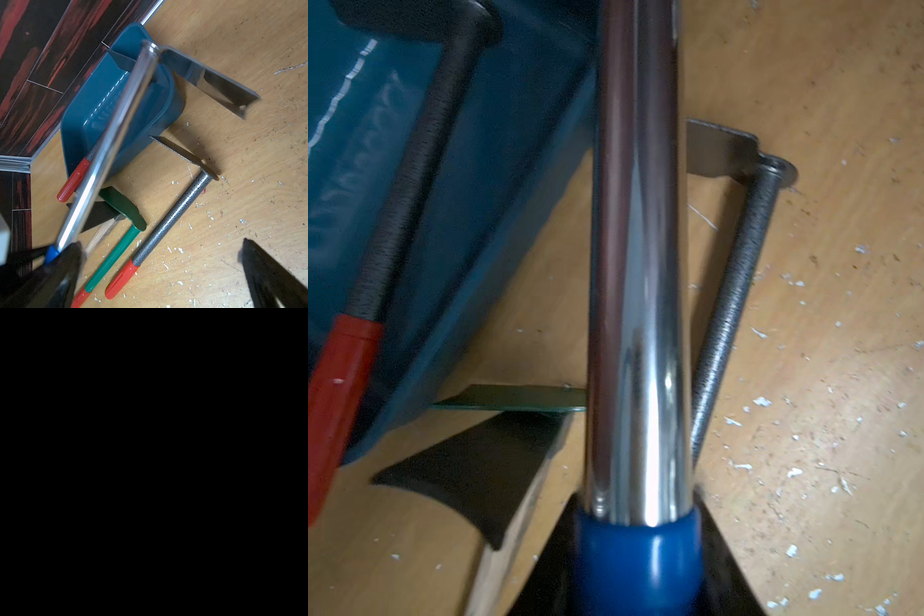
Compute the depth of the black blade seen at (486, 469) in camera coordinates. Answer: Around 17.2 cm
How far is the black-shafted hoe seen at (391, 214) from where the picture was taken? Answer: Around 22.4 cm
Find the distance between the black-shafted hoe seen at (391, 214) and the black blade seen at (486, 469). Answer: Around 16.2 cm
